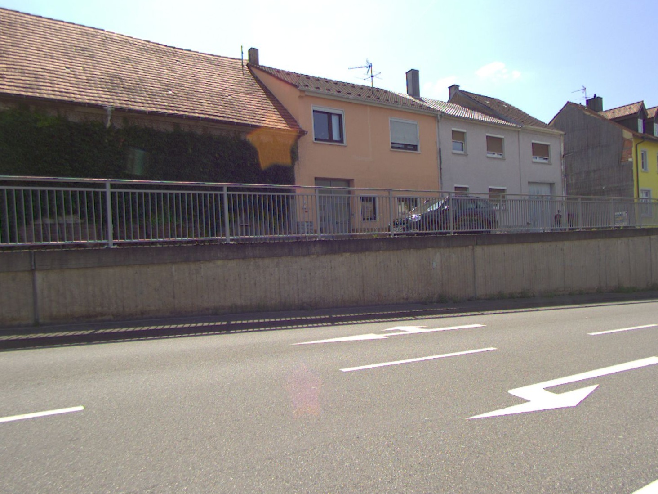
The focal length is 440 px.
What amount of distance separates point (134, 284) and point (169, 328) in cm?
140

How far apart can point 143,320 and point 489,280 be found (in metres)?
11.0

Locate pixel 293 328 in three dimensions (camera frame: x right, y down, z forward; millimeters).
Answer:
(-712, 1535, 8648)

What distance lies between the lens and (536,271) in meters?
16.4

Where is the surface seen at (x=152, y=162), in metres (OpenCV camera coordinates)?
(-6.15, -2.83, 15.11)

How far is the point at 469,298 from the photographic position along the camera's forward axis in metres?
13.6

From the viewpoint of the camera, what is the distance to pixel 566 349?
23.7 ft

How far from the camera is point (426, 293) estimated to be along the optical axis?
13318mm

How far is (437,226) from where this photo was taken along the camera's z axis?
44.9ft

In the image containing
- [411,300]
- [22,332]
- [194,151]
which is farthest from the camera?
[194,151]

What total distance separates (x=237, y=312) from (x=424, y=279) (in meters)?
5.96

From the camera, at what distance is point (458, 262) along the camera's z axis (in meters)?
14.1

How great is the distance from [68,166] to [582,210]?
744 inches

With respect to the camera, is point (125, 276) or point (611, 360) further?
point (125, 276)

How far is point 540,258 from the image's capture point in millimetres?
16535

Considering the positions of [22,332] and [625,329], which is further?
[625,329]

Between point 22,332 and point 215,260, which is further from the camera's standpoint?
point 215,260

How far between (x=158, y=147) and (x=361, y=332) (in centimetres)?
1065

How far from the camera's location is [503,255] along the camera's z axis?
601 inches

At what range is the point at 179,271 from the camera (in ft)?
30.1

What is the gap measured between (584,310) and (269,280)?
869 cm

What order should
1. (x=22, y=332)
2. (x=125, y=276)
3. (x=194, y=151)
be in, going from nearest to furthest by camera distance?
(x=22, y=332)
(x=125, y=276)
(x=194, y=151)

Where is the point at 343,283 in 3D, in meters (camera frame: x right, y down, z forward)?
(0.35, 0.92, 11.57)
